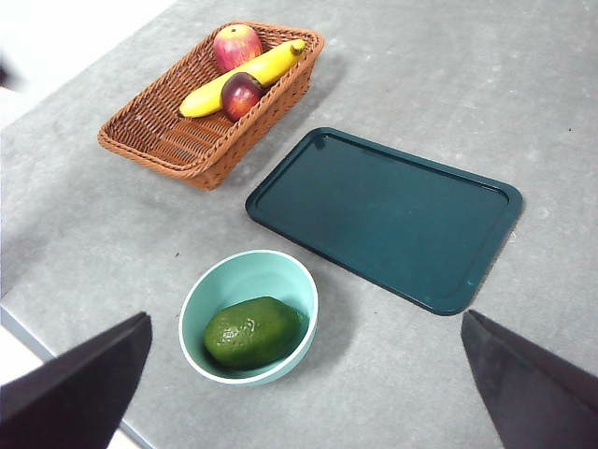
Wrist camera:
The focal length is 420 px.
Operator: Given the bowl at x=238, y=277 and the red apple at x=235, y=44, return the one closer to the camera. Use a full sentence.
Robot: Of the bowl at x=238, y=277 and the red apple at x=235, y=44, the shallower in depth is the bowl.
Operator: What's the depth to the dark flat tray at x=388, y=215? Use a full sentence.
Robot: The depth of the dark flat tray at x=388, y=215 is 44.5 cm.
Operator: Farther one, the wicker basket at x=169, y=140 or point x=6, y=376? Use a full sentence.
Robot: From the camera's viewpoint, the farther of the wicker basket at x=169, y=140 and point x=6, y=376 is the wicker basket at x=169, y=140.
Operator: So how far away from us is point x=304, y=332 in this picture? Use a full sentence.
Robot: The estimated depth of point x=304, y=332 from the camera is 37.4 cm.
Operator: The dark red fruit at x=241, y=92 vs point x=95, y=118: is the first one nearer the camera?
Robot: yes
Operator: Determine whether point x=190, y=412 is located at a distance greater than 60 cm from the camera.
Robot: no
